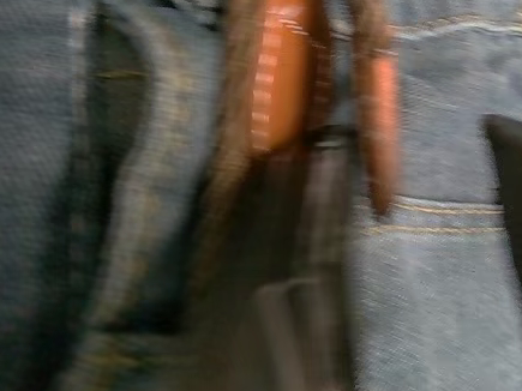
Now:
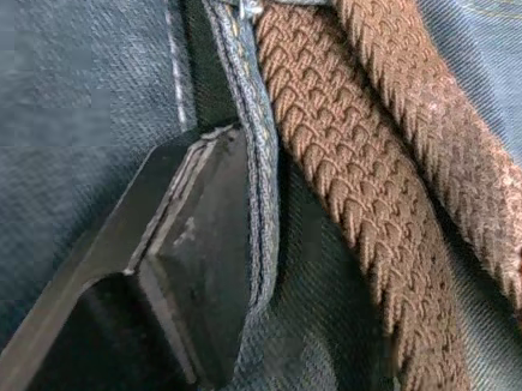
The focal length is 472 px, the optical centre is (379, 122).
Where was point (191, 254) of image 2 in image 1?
on the gripper
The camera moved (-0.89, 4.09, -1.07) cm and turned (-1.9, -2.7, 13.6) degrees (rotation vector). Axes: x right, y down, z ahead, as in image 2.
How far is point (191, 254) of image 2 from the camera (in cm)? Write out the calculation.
Match in image 1: it moves with the camera, so can't triangulate
Estimated depth: about 6.4 cm
